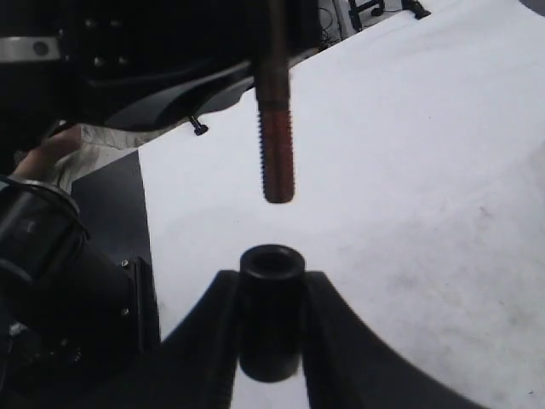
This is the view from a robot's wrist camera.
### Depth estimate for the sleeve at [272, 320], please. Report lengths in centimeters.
Approximately 10.6 centimeters.

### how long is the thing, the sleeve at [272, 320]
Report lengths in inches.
Approximately 1.4 inches.

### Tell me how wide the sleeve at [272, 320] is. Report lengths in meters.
Approximately 0.015 meters.

